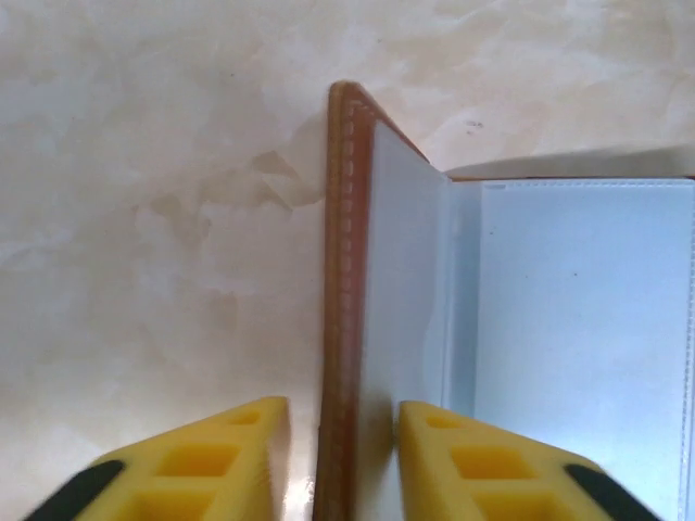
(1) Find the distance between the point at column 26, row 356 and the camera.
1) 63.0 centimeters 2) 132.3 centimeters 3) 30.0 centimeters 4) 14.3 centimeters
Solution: 4
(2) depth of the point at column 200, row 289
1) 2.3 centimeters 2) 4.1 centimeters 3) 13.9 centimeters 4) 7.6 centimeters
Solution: 3
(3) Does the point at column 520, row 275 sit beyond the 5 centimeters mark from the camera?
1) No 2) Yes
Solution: 2
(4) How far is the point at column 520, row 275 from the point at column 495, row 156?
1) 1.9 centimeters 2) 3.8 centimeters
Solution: 2
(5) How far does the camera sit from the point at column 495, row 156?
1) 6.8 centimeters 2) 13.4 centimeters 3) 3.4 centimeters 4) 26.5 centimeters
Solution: 2
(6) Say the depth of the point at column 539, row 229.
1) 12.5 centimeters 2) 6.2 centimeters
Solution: 1
